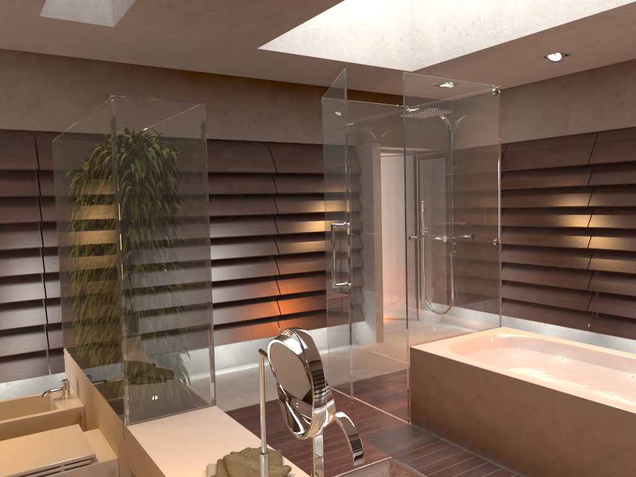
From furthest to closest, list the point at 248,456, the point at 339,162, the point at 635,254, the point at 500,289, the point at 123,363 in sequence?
1. the point at 635,254
2. the point at 500,289
3. the point at 339,162
4. the point at 123,363
5. the point at 248,456

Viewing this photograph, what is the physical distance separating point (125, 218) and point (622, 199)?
429cm

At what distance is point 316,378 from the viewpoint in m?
0.86

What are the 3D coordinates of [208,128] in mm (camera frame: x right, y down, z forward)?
(-944, -949, 4769)

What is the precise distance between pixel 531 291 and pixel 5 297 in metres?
4.67

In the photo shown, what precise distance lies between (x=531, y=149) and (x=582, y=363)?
2.80 meters

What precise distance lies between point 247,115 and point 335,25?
121 cm

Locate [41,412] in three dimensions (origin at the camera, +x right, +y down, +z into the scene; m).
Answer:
(-1.47, 0.93, 2.94)

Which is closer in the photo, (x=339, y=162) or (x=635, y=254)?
(x=339, y=162)

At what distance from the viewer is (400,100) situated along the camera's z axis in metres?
5.95

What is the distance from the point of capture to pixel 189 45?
371 cm

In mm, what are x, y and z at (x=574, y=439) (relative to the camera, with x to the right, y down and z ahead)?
(1186, 930, 2551)

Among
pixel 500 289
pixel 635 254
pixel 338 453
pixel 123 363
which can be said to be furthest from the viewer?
pixel 635 254

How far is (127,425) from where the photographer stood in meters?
2.02

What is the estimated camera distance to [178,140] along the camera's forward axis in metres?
2.09

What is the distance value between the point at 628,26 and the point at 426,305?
222 centimetres

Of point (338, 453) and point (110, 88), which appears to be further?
point (110, 88)

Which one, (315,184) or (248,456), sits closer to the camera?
(248,456)

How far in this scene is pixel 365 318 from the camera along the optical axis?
14.5ft

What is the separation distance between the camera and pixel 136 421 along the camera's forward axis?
2.04 meters

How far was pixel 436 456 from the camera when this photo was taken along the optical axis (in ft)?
9.99

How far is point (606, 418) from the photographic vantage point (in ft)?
7.92

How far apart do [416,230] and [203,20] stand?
1.80m
